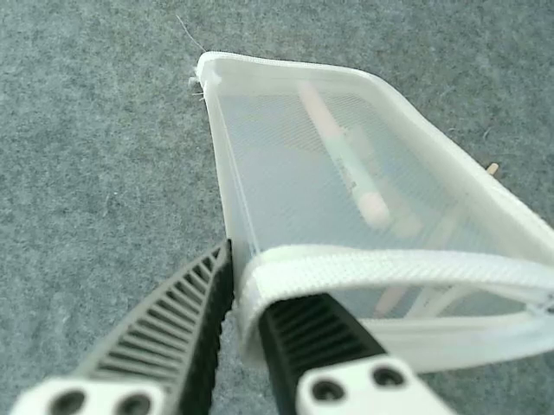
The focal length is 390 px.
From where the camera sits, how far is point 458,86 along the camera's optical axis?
270 mm

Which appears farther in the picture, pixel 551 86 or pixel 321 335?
pixel 551 86

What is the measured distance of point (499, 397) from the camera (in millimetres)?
253

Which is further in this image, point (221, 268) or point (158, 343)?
point (221, 268)

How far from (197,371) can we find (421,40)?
26.8cm

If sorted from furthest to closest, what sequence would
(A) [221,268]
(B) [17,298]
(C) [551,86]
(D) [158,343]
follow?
(C) [551,86] → (B) [17,298] → (A) [221,268] → (D) [158,343]

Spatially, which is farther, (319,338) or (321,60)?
(321,60)

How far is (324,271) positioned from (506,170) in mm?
218

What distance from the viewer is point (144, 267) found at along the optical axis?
0.790ft

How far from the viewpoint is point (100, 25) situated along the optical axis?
252 millimetres

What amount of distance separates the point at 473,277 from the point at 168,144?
194 mm

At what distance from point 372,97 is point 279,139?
0.242 ft

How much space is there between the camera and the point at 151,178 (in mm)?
245

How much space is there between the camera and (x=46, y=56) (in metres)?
0.247

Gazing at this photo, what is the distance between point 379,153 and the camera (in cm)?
24.8

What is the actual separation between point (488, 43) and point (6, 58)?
320mm

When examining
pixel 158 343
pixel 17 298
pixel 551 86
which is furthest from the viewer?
pixel 551 86

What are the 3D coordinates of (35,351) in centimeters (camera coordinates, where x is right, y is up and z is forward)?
(-14.1, -8.1, 22.8)

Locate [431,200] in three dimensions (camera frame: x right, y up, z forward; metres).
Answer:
(0.092, 0.007, 0.233)

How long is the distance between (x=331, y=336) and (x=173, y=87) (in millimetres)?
209

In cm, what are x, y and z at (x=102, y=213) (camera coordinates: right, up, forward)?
(-10.6, -0.1, 24.0)

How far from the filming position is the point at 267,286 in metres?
0.105

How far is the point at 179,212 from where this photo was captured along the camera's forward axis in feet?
0.806
